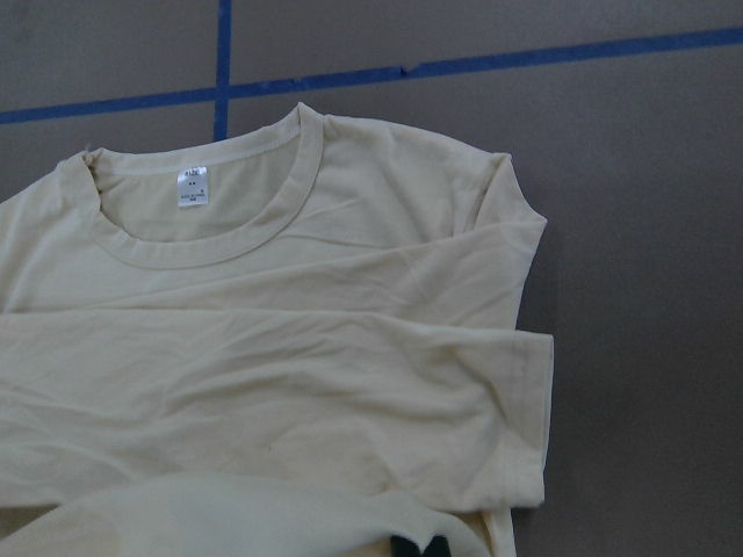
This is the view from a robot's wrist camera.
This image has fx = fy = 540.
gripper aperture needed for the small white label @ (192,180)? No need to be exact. 2 cm
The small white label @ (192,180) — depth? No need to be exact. 36 cm
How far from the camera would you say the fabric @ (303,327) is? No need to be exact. 33 cm
